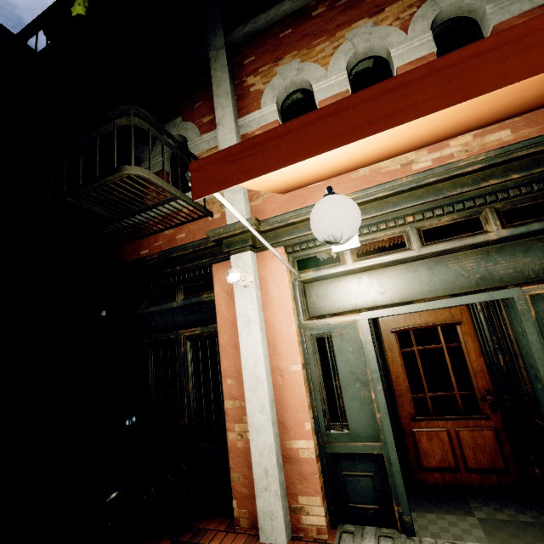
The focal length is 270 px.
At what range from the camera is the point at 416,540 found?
98.3 inches

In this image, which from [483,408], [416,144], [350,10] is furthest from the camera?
[350,10]

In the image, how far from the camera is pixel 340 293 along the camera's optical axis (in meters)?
3.27

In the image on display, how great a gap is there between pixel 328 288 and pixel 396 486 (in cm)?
207

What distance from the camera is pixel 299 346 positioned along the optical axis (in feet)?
10.4

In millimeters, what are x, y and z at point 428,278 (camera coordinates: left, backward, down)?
(-1699, -2947, 69)

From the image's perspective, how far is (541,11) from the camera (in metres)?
2.80

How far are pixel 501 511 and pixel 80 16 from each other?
11.0 meters

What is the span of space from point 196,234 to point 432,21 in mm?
3912

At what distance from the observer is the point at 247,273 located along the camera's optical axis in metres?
3.29

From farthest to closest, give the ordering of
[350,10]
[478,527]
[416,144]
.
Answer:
[350,10]
[478,527]
[416,144]

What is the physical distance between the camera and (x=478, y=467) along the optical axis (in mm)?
3330

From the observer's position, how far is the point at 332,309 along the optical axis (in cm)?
327

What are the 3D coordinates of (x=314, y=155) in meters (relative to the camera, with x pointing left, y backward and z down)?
(-0.20, -1.29, -0.55)

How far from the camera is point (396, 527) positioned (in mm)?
2645

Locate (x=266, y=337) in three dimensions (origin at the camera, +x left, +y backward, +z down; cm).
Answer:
(7, -331, 79)

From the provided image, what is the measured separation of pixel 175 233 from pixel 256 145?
10.00 feet

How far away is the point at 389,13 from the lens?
3436 mm

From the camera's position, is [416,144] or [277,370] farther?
[277,370]

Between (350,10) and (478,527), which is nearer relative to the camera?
(478,527)

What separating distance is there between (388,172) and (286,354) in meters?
2.39

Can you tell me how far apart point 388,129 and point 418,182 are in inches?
75.3
